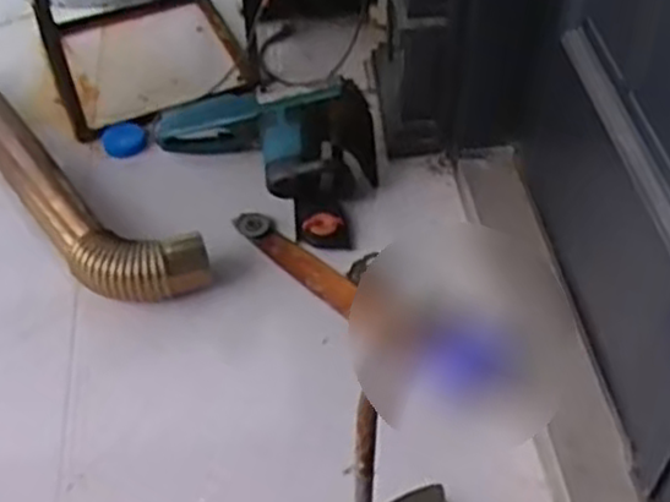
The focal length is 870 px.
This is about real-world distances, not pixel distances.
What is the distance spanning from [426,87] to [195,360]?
2.291ft

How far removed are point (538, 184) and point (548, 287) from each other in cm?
24.7

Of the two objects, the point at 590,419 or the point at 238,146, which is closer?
the point at 590,419

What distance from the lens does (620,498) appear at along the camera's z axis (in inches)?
50.08

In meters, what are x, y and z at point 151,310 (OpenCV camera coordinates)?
(-0.319, 0.103, 1.507)

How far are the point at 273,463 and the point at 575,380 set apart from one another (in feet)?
1.601

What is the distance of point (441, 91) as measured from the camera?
168.3 cm

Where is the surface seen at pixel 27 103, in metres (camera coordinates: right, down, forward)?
(-0.723, -0.347, 2.035)

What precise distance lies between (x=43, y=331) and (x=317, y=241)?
0.776 m

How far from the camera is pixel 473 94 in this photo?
165.7 cm

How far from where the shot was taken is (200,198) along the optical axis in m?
1.713

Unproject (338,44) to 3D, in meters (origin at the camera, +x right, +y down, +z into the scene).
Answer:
(0.009, -0.501, 2.117)

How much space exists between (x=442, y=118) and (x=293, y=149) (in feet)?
0.984

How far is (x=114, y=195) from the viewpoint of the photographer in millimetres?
1769

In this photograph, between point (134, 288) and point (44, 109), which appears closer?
point (134, 288)

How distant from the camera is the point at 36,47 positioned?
205.8 cm

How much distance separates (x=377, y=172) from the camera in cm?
178.4

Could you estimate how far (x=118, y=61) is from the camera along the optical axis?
1.998 metres

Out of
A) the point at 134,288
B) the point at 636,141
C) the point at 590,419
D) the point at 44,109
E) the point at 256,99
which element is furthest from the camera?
the point at 44,109

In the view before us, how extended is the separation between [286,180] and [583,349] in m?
0.620

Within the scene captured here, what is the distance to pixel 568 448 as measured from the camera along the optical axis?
1.334 metres

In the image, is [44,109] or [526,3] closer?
[526,3]

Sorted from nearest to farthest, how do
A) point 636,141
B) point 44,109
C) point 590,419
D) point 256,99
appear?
point 636,141
point 590,419
point 256,99
point 44,109
